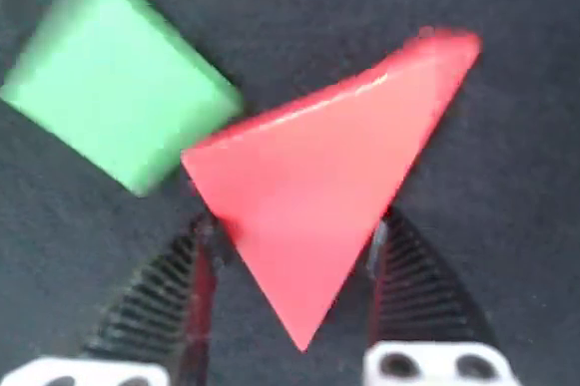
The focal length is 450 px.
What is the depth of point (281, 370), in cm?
15.7
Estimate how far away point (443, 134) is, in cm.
10.7
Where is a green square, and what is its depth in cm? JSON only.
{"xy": [113, 116], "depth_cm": 10.3}
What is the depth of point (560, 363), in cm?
14.0
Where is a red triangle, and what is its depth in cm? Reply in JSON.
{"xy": [320, 176], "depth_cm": 10.8}
